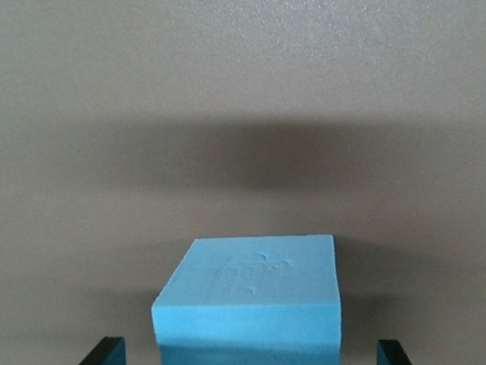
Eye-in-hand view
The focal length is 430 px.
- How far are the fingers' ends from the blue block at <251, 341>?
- 36 mm
